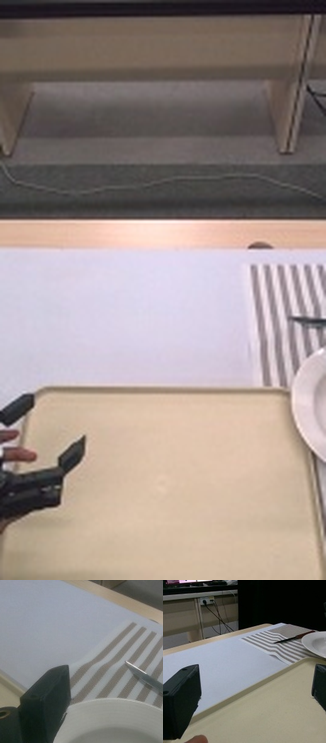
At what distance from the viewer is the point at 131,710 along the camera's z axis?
0.604 ft

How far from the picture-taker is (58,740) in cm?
16.9

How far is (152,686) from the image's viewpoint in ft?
0.803

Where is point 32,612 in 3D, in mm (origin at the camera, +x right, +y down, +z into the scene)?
(-96, -99, 369)

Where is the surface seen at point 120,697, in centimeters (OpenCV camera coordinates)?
(5.4, 5.0, 23.3)

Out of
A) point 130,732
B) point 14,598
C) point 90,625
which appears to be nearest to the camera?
point 130,732

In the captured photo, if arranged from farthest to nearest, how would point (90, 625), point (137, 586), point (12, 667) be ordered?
point (137, 586) → point (90, 625) → point (12, 667)

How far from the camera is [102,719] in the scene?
0.597 ft

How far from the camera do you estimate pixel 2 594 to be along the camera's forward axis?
1.341ft

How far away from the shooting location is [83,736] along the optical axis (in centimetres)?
17.6

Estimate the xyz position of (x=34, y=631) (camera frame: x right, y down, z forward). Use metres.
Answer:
(-0.081, -0.054, 0.328)

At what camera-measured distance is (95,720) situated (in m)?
0.181

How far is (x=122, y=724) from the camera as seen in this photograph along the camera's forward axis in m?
0.180

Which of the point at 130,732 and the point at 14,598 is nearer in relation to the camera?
the point at 130,732

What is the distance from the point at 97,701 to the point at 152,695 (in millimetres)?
95

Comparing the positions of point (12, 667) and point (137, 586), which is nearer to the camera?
point (12, 667)

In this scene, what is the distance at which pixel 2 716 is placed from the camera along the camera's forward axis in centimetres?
7.0

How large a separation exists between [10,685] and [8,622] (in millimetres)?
153

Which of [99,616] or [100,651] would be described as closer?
[100,651]

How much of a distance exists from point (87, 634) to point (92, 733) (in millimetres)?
194

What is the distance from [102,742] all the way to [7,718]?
136 millimetres

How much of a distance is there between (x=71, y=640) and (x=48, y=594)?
17.4cm

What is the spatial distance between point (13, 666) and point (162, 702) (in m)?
0.221
